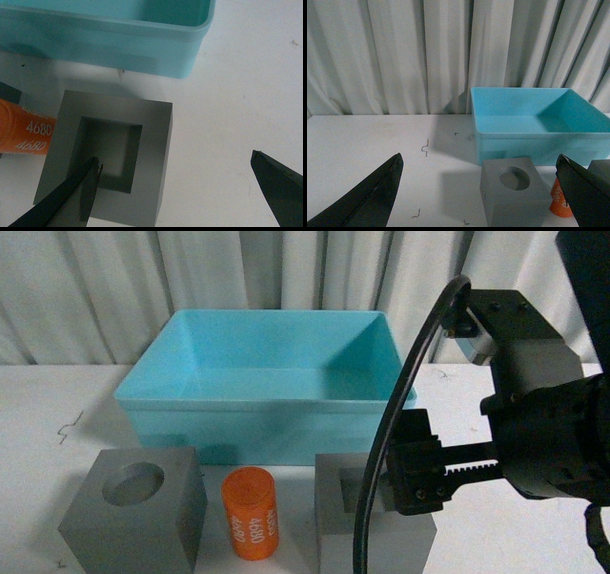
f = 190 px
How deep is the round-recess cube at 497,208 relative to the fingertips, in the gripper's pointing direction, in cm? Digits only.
8.9
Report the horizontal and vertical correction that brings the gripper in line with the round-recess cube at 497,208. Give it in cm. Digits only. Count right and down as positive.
(4.6, 17.9)
